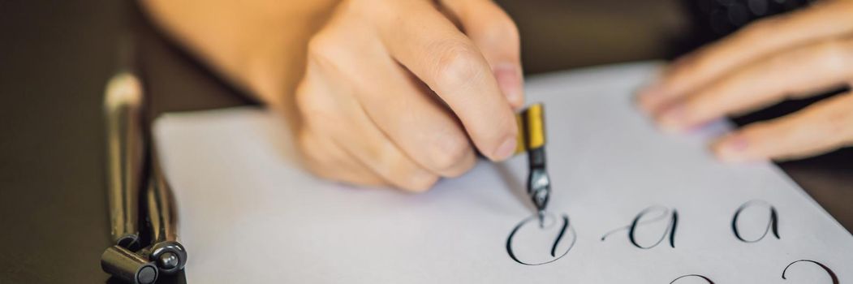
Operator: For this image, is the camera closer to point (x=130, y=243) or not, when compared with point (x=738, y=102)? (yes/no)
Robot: Yes
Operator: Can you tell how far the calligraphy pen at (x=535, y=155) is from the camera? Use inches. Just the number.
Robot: 18
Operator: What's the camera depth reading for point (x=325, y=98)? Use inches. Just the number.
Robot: 18
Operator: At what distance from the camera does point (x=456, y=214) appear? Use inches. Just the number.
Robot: 18
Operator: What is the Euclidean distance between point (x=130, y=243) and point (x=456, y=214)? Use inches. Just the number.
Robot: 5
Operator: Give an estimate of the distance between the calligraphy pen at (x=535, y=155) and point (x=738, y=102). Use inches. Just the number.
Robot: 5
